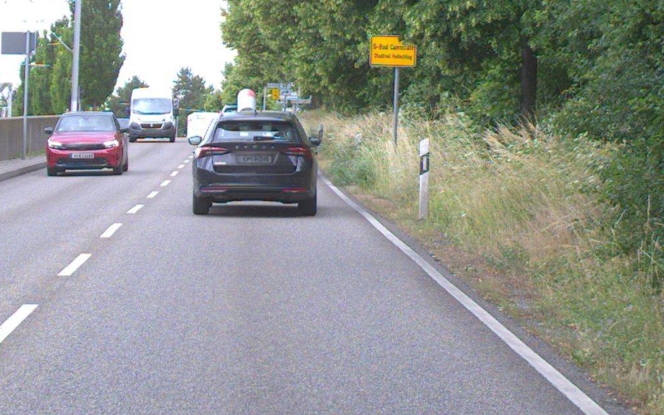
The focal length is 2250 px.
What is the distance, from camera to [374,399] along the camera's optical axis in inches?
473

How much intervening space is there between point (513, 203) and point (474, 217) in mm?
2700

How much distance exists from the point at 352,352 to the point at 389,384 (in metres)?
1.56

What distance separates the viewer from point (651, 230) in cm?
1597

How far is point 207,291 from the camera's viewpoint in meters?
18.7

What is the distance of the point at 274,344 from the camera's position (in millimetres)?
14655

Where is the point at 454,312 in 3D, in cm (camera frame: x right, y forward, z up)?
(93, 1719, -79)

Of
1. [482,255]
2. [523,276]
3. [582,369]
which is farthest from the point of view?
[482,255]

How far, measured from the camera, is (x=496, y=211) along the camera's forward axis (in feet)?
81.6

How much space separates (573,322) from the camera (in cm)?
1644

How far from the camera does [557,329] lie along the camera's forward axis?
16063 millimetres

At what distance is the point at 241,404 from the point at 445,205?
1903 centimetres

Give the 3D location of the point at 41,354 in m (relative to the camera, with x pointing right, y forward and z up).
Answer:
(-1.80, 13.91, -0.90)

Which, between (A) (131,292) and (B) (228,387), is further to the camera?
(A) (131,292)

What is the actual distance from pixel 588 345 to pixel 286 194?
15842mm

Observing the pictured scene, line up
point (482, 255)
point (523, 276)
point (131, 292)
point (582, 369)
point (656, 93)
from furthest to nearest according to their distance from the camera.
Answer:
point (482, 255) → point (523, 276) → point (131, 292) → point (656, 93) → point (582, 369)

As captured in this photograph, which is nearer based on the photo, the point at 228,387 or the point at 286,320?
the point at 228,387

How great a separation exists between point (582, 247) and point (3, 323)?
614 cm

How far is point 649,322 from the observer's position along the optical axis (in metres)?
14.1

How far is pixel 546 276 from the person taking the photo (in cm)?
2106

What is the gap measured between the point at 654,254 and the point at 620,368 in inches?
109

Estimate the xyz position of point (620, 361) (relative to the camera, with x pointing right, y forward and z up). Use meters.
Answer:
(1.74, 13.63, -0.92)

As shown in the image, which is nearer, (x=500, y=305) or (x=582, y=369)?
(x=582, y=369)
